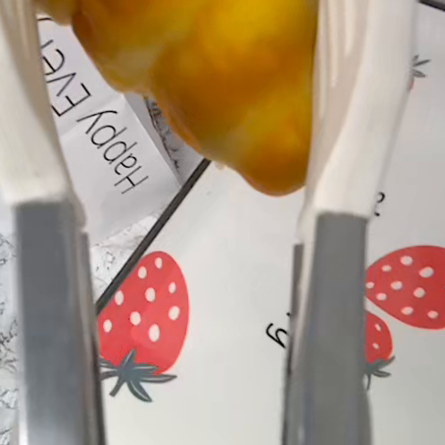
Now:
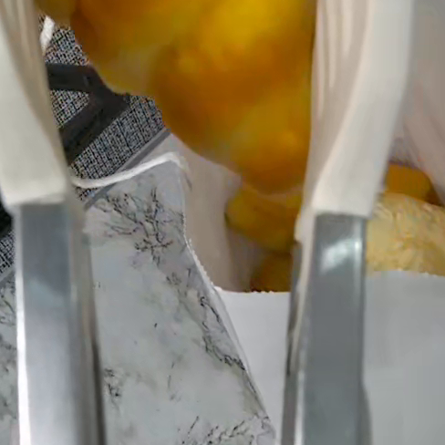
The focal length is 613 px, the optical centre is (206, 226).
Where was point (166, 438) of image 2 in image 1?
out of view
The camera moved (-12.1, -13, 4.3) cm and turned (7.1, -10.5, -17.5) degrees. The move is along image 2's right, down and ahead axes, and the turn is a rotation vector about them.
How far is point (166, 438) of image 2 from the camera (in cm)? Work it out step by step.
Match in image 1: out of view, so can't triangulate
Depth ≈ 46.9 cm
